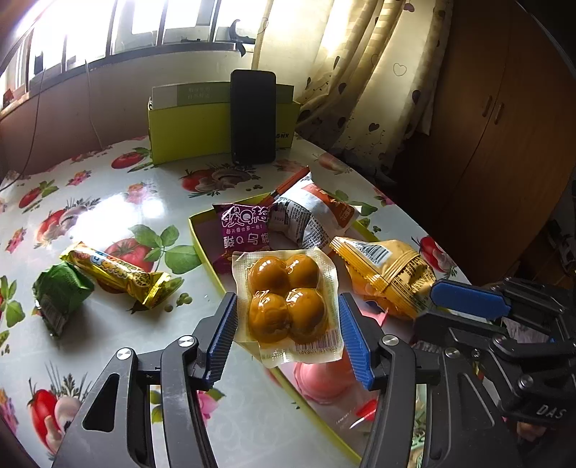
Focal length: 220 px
I'd like the distance from the camera to the spot at pixel (343, 221). Tell me briefly. Answer: 19.7 cm, roughly.
What's the depth of the spot at pixel (202, 280) in this frame? Tell me briefly. Answer: Roughly 18.3 cm.
Estimate the true distance between the spot at pixel (343, 221) and the spot at pixel (202, 280). Tell me briefly. Answer: Around 13.8 cm, point to point.
Range to the spot at pixel (215, 113)? Tell me briefly. Answer: 29.4 cm.
